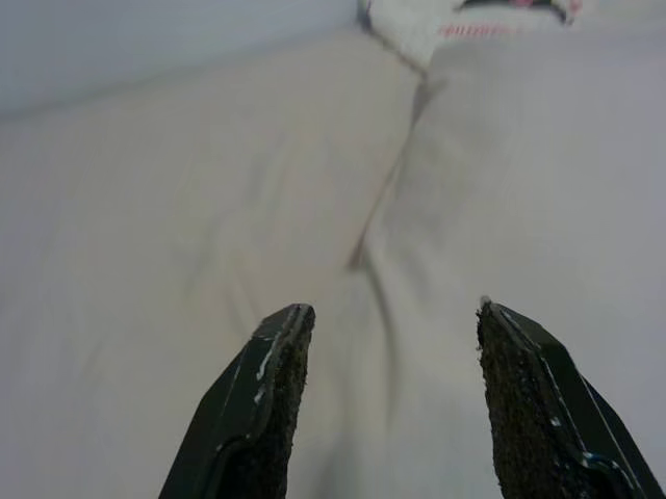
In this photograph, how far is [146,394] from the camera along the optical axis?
15.15 inches

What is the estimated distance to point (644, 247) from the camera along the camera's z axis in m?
0.27

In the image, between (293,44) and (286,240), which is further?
(293,44)

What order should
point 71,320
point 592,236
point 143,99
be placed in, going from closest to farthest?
point 592,236 < point 71,320 < point 143,99

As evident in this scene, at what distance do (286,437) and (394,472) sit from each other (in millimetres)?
178

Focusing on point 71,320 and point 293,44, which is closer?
point 71,320

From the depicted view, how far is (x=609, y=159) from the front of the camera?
1.034ft

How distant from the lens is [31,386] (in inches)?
15.56

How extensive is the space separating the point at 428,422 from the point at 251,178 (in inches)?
16.47

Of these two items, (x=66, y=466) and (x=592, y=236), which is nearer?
(x=592, y=236)

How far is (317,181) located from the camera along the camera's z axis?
559mm

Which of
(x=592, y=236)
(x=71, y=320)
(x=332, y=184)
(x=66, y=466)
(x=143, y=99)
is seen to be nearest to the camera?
(x=592, y=236)

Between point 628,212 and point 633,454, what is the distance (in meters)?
0.28

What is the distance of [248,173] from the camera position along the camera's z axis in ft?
1.90

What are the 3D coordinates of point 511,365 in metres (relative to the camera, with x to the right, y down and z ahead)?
(0.037, 0.025, 0.089)

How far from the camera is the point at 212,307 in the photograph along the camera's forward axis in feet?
1.44

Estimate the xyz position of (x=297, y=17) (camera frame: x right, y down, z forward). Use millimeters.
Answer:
(-78, -458, 828)

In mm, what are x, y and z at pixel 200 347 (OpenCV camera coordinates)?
(-133, 96, 412)

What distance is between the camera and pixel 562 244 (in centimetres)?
27.7

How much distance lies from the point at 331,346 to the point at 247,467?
0.24 m

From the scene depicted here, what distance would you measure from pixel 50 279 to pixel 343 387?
0.39m

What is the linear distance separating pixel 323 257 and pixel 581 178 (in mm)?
263

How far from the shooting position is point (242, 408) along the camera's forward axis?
0.07m
